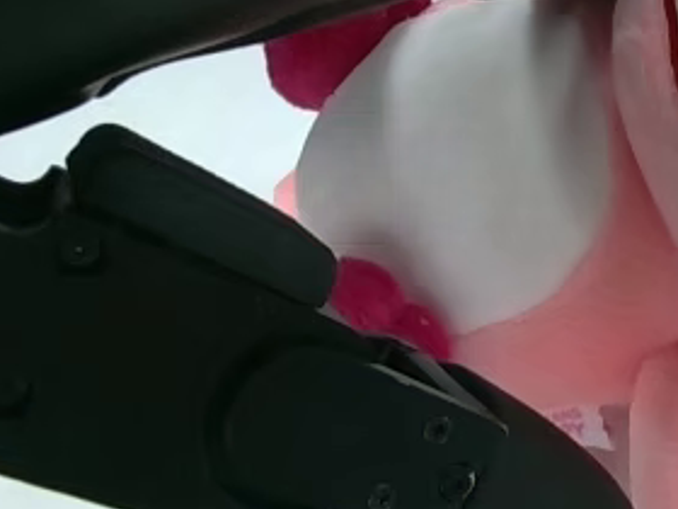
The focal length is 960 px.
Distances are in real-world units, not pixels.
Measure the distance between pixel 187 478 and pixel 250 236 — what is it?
2.4 cm

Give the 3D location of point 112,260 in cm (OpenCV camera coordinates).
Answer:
(-2.0, 0.0, 9.3)

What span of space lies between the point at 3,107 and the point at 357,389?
47 millimetres

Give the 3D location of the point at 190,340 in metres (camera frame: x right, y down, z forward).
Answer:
(-0.014, 0.008, 0.096)

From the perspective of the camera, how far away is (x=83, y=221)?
9.2cm

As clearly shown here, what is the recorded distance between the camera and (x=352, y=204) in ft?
0.458

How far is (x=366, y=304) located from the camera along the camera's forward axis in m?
0.131

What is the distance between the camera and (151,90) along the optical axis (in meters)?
0.420

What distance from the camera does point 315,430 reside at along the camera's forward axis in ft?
0.330

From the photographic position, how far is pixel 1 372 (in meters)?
0.087

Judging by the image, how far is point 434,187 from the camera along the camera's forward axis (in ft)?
0.431

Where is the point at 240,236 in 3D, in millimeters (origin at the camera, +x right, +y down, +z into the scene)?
(-10, -2, 100)

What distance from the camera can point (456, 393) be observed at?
0.107 m

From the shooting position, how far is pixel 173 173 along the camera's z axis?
9.6cm
